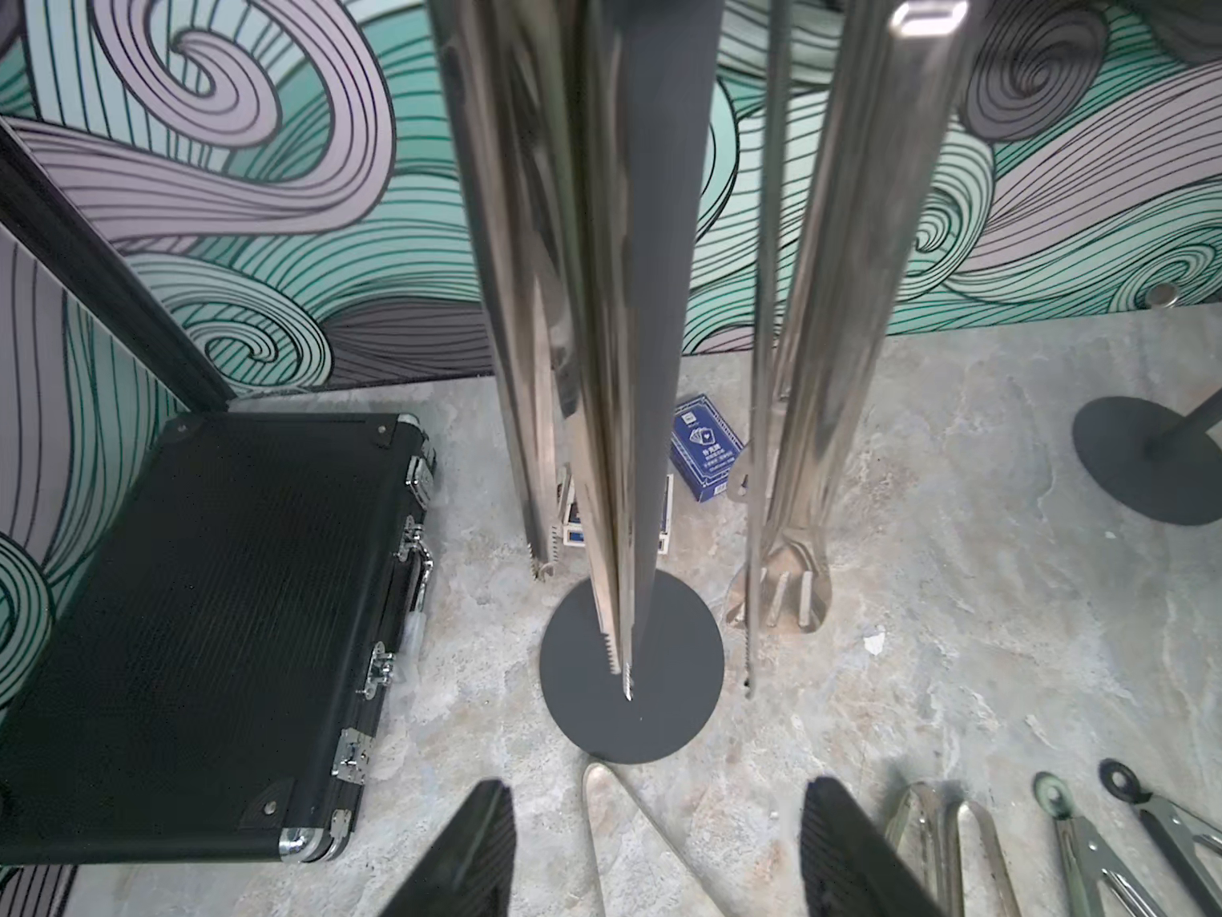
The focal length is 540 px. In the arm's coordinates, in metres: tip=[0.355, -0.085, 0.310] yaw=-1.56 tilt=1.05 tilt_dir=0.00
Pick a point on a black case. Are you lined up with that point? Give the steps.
Black case: pixel (180, 743)
Spot straight below the gripper: (649, 849)
Offset right in the picture ≈ -0.293 m
Offset up in the picture ≈ 0.052 m
Picture right, in the arm's axes = (cos(yaw), sin(yaw)) = (cos(-1.56), sin(-1.56)) = (0.011, -1.000)
Picture up, in the arm's axes = (-sin(yaw), cos(yaw)) = (1.000, 0.011)
Move = offset right × picture right + offset up × picture up = -0.293 × (0.011, -1.000) + 0.052 × (1.000, 0.011) = (0.049, 0.294) m
Goal = tip + move = (0.355, -0.085) + (0.049, 0.294) = (0.404, 0.209) m
Distance to move = √(0.049² + 0.294²) = 0.298 m
Lined up (within 0.02 m)? 0.298 ≥ 0.02, so no
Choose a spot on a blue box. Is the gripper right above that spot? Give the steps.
Blue box: pixel (703, 442)
Spot straight below the gripper: (649, 849)
Offset right in the picture ≈ 0.051 m
Offset up in the picture ≈ 0.302 m
Picture right, in the arm's axes = (cos(yaw), sin(yaw)) = (cos(-1.56), sin(-1.56)) = (0.011, -1.000)
Picture up, in the arm's axes = (-sin(yaw), cos(yaw)) = (1.000, 0.011)
Move = offset right × picture right + offset up × picture up = 0.051 × (0.011, -1.000) + 0.302 × (1.000, 0.011) = (0.303, -0.048) m
Goal = tip + move = (0.355, -0.085) + (0.303, -0.048) = (0.658, -0.133) m
Distance to move = √(0.303² + (-0.048)²) = 0.307 m
Lined up (within 0.02 m)? 0.307 ≥ 0.02, so no
